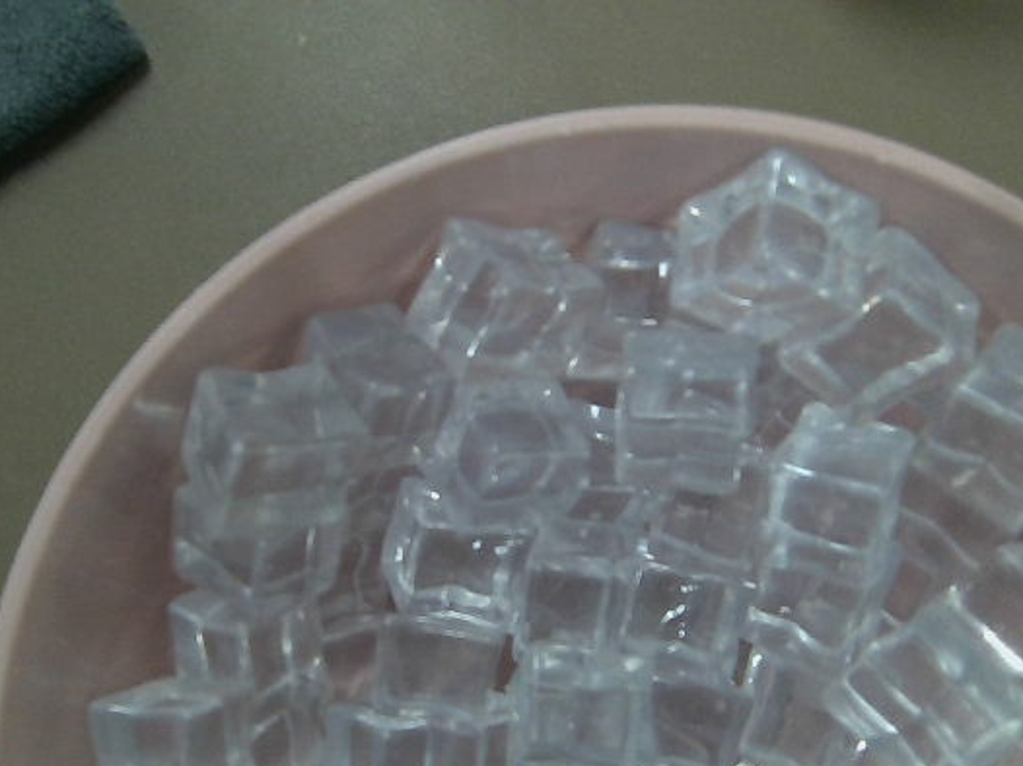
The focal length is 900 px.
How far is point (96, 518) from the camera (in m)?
0.137
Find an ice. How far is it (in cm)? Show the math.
Position in the image: (773, 243)
Edge pixels: (677, 225), (862, 265)
Size in pixels = sqrt((862 - 677)^2 + (265 - 225)^2) = 189 px
Actual size ≈ 2.9 cm
Depth = focal length * actual size / size in pixels = 900 * 2.9 / 189 = 13.8 cm
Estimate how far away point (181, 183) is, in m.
0.235
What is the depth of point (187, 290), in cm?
23.3
